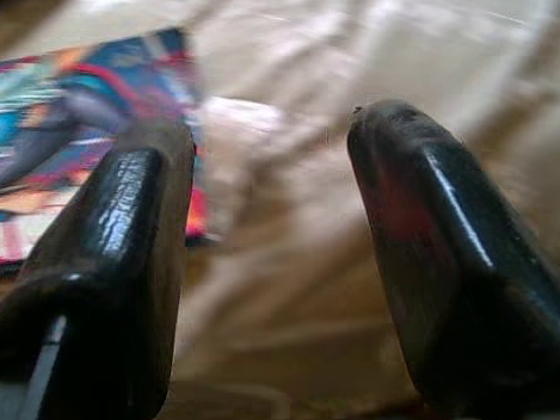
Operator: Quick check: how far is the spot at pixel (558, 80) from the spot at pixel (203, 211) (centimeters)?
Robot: 23.2 centimetres
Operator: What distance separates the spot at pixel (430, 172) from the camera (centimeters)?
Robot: 6.7 centimetres
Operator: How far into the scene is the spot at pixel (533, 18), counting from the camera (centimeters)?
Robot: 32.2 centimetres
